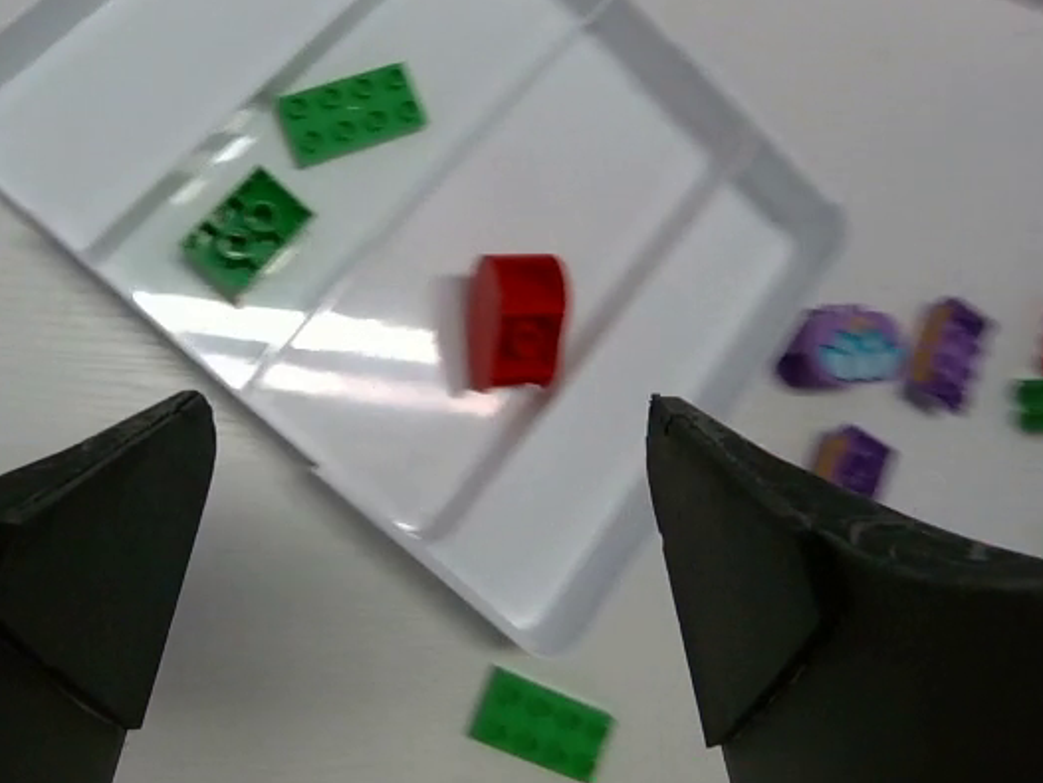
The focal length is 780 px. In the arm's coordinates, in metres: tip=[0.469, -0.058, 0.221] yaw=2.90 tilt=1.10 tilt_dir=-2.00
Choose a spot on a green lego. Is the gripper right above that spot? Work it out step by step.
Green lego: pixel (524, 718)
Spot straight below the gripper: (290, 442)
Gap right in the picture ≈ 0.109 m
Gap up in the picture ≈ -0.121 m
Picture right, in the arm's axes = (cos(yaw), sin(yaw)) = (cos(2.90), sin(2.90)) = (-0.971, 0.239)
Picture up, in the arm's axes = (-sin(yaw), cos(yaw)) = (-0.239, -0.971)
Move = gap right × picture right + gap up × picture up = 0.109 × (-0.971, 0.239) + (-0.121) × (-0.239, -0.971) = (-0.077, 0.144) m
Target = tip + move = (0.469, -0.058) + (-0.077, 0.144) = (0.392, 0.086) m
Length of the move = √((-0.077)² + 0.144²) = 0.163 m
Lined up (within 0.02 m)? 0.163 ≥ 0.02, so no
